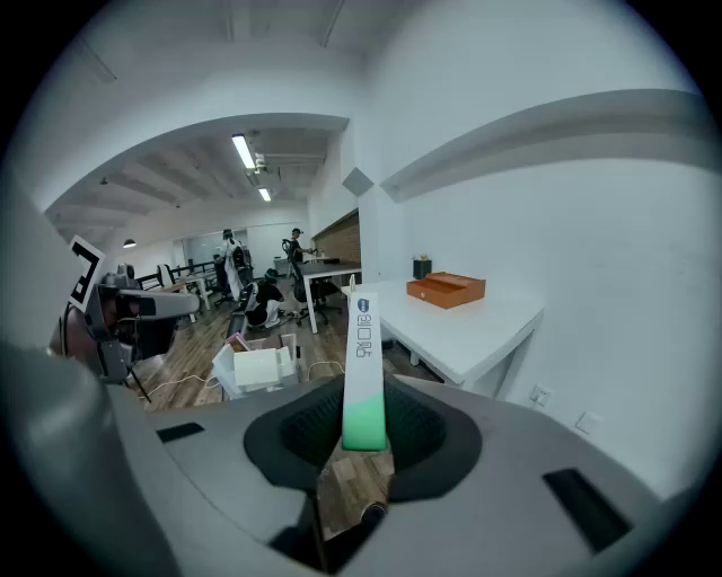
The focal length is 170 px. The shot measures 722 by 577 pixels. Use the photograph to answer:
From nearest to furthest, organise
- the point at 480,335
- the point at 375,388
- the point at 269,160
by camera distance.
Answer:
the point at 375,388 → the point at 480,335 → the point at 269,160

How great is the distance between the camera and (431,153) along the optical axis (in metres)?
0.784

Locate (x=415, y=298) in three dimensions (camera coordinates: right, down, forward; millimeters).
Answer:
(247, 35, 769)

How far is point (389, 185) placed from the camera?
1352 mm

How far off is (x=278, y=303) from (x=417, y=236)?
7.277ft

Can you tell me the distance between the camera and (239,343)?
126.7 cm

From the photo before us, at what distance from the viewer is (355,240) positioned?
8.426ft

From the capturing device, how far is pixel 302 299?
7.541 ft

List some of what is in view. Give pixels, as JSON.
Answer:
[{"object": "orange box", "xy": [447, 290]}]

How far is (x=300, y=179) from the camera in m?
4.624

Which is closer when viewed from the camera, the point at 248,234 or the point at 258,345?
the point at 258,345

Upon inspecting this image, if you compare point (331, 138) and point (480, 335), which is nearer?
point (480, 335)

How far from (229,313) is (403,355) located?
355.2 cm

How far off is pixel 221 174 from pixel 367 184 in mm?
5345

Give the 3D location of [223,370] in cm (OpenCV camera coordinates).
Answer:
(-106.8, 61.5, 102.9)

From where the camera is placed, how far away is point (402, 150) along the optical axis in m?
0.977

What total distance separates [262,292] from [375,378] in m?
2.567

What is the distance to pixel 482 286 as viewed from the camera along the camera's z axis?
693mm
